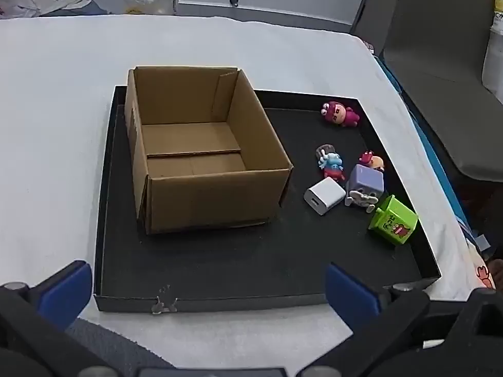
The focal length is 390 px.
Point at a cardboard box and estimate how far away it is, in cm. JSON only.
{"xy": [209, 161], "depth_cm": 49.0}
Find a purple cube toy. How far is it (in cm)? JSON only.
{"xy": [366, 184], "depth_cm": 46.7}
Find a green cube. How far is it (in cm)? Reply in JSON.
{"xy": [394, 221], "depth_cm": 43.5}
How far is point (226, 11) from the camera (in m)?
1.65
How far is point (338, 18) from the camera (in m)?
1.72
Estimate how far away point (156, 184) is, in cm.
35.1
